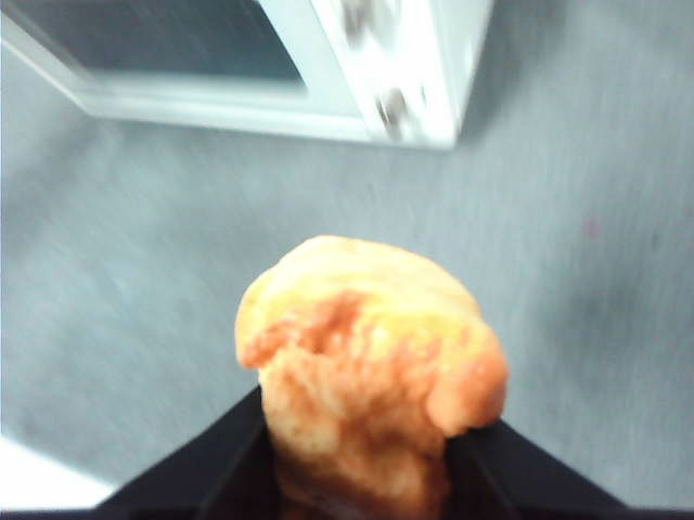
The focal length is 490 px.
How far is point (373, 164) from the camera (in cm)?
38.6
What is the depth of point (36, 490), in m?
0.366
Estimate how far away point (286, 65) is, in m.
0.317
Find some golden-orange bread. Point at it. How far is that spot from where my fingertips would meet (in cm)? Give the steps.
Where the fingertips would meet: pixel (359, 375), depth ≈ 12.3 cm
Golden-orange bread: pixel (370, 348), depth ≈ 7.9 cm
Forward = object depth − fingertip depth = 7.9 − 12.3 = -4.4 cm
Right of the fingertips ≈ 0.1 cm
Down from the fingertips ≈ -1.5 cm
Straight-line distance = √(forward² + right² + down²) = √((-4.4)² + 0.1² + (-1.5)²) = 4.6 cm
